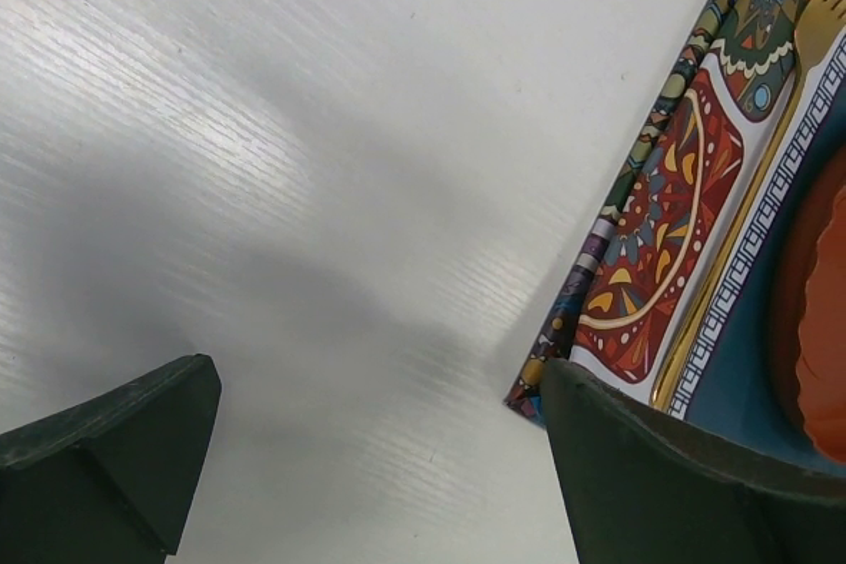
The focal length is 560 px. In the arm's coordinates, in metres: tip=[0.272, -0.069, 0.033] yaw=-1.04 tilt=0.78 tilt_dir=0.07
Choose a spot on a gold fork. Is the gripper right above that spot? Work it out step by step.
Gold fork: pixel (819, 27)
Where the gripper would land: (349, 343)
Gap right in the image ≈ 0.197 m
Gap up in the image ≈ 0.110 m
Image right, in the arm's axes = (cos(yaw), sin(yaw)) = (cos(-1.04), sin(-1.04)) = (0.506, -0.862)
Image up, in the arm's axes = (-sin(yaw), cos(yaw)) = (0.862, 0.506)
Move = gap right * image right + gap up * image up = 0.197 * (0.506, -0.862) + 0.110 * (0.862, 0.506) = (0.195, -0.114) m
New position = tip + move = (0.272, -0.069) + (0.195, -0.114) = (0.467, -0.183) m
Length of the move = sqrt(0.195^2 + (-0.114)^2) = 0.226 m
Lined up (within 0.02 m)? 0.226 >= 0.02, so no
